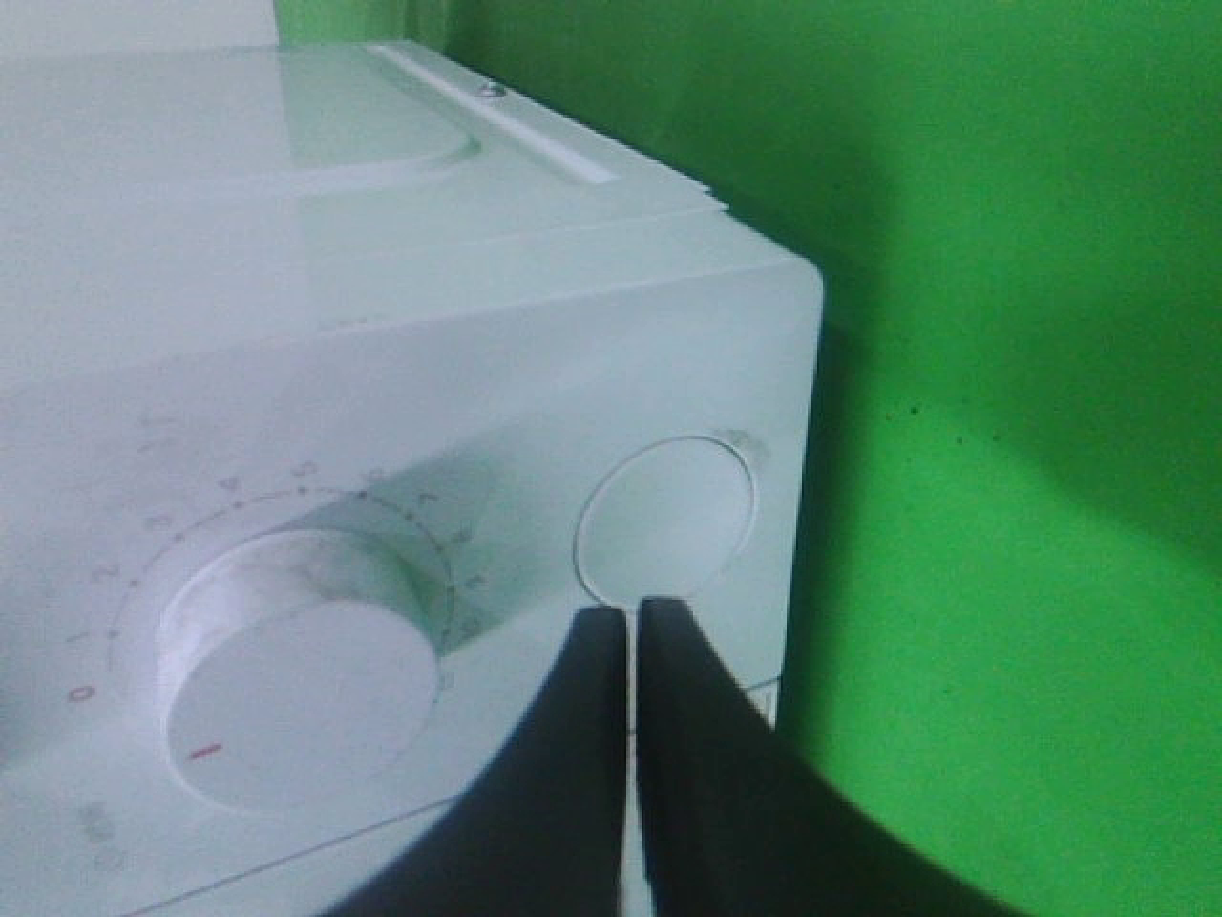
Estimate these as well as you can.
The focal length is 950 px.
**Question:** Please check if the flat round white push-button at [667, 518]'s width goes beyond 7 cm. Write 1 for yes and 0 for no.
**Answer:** 0

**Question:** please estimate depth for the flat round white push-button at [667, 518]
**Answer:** About 15.5 cm from the camera.

